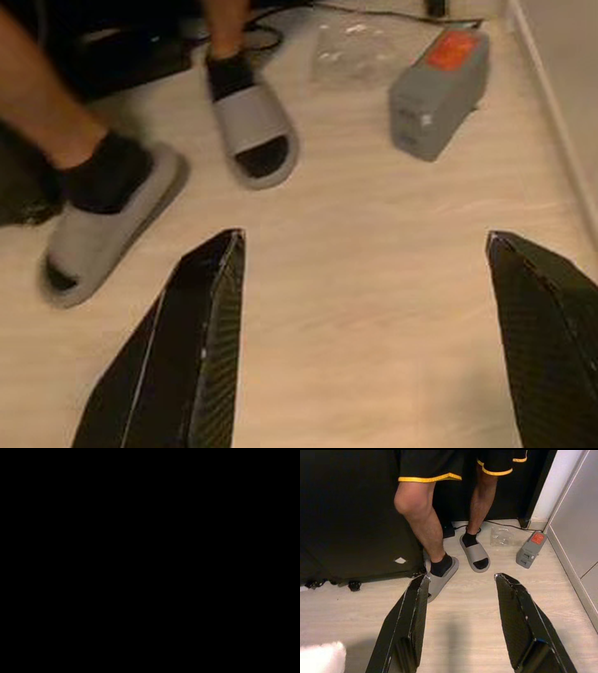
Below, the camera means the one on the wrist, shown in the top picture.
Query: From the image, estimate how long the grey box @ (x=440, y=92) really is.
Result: Around 20.2cm long.
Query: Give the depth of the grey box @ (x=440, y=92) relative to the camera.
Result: 90.2cm.
